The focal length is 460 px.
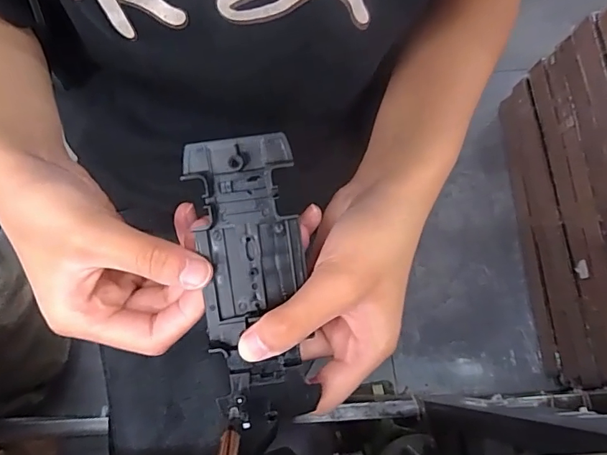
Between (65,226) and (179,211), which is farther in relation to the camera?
(179,211)

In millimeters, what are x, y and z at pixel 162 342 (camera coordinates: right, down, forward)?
(-64, 52, 208)

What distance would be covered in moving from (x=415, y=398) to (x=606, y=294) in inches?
14.70

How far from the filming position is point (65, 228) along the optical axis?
19.5 cm

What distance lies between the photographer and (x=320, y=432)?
36.22 inches

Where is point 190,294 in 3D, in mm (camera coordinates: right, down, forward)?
(-52, 31, 211)

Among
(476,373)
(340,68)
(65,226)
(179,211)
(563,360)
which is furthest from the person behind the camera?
(476,373)

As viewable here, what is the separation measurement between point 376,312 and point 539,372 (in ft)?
3.050

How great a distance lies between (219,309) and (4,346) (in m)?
0.742

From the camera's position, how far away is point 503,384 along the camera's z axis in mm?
932

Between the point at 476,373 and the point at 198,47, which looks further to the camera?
the point at 476,373

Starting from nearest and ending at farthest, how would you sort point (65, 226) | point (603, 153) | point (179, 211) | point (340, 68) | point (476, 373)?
1. point (65, 226)
2. point (179, 211)
3. point (340, 68)
4. point (603, 153)
5. point (476, 373)

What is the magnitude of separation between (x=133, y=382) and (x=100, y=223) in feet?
0.849

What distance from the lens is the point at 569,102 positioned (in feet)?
2.852

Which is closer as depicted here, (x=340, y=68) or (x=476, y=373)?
(x=340, y=68)

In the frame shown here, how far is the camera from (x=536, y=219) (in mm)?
985

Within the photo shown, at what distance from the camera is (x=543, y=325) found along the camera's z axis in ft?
3.163

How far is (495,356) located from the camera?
1.067m

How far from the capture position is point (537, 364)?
3.200 feet

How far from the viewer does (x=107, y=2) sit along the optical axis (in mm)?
249

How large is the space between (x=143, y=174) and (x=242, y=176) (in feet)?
0.569

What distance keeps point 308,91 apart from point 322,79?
1.2 centimetres

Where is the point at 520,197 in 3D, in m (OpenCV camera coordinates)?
(0.488, -0.068, 1.033)
